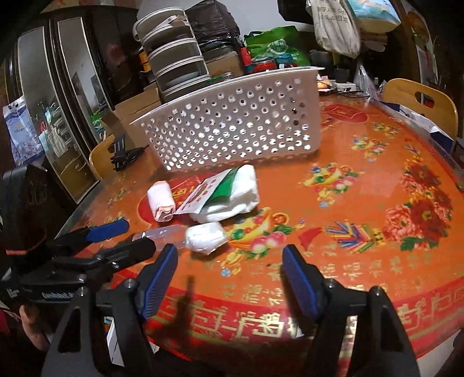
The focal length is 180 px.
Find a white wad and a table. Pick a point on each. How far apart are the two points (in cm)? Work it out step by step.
White wad: at (202, 235), depth ≈ 15.1 cm
Table: at (362, 203), depth ≈ 14.9 cm
Gap in the image plane ≈ 16.4 cm
Depth gap = 15.1 - 14.9 = 0.2 cm
Distance = √(gap in the image plane² + depth gap²) = √(16.4² + 0.2²) = 16.4 cm
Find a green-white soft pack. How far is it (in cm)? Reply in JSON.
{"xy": [232, 194], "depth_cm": 17.3}
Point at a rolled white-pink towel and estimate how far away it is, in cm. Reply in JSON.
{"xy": [161, 199], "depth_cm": 21.3}
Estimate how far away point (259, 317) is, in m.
0.108
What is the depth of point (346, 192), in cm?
16.8
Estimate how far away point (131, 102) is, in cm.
50.2
